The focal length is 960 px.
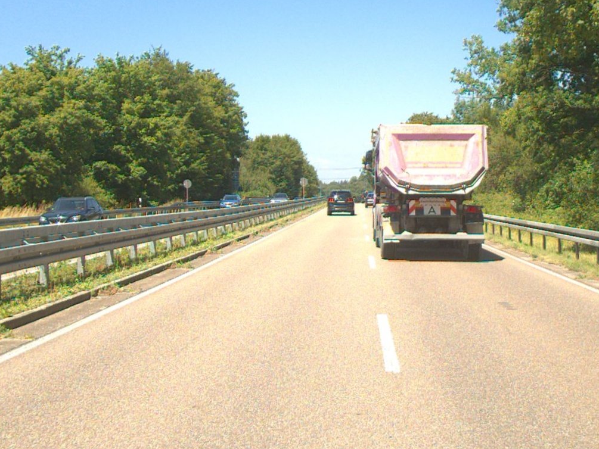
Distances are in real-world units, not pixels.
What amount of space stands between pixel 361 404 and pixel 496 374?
167cm

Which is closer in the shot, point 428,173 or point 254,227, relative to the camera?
point 428,173

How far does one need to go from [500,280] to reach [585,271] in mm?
2905

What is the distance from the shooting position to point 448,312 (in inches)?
505

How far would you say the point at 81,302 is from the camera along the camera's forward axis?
13.8 metres

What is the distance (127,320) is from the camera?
12.0 m

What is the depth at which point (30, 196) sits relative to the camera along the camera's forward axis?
185 feet

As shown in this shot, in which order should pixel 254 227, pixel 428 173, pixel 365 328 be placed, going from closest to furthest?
pixel 365 328 < pixel 428 173 < pixel 254 227

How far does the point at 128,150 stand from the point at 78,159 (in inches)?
585

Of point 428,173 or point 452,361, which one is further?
point 428,173

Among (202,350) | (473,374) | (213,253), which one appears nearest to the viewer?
(473,374)

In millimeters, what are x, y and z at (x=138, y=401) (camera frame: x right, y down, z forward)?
(-1197, 1261, 7315)

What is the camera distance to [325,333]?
10837 millimetres

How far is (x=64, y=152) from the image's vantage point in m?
63.3

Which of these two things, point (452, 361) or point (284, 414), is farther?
point (452, 361)

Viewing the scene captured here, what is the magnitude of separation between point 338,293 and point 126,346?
19.1 feet

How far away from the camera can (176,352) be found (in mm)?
9508

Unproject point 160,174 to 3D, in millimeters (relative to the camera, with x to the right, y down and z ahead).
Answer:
(-11078, -3796, 77083)

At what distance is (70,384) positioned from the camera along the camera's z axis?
313 inches

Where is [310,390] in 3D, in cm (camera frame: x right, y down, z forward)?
(9, 125, 762)

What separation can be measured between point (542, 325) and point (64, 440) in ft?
23.0

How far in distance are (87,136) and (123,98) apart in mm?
17038

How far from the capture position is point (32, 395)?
24.5ft
